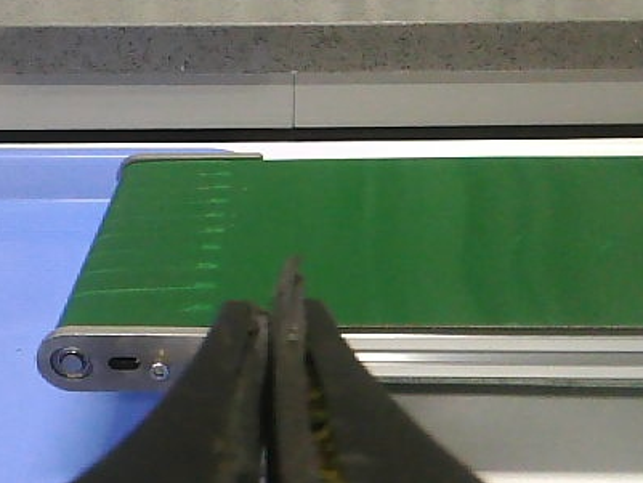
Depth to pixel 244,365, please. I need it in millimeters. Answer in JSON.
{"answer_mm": 98}
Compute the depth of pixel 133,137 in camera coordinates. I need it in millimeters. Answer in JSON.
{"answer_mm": 620}
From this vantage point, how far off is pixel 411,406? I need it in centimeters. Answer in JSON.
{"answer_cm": 32.5}
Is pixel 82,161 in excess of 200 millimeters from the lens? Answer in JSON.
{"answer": true}
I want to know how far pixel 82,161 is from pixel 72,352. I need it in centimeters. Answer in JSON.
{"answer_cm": 24.4}
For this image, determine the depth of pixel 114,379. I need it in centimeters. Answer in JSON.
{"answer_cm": 30.6}
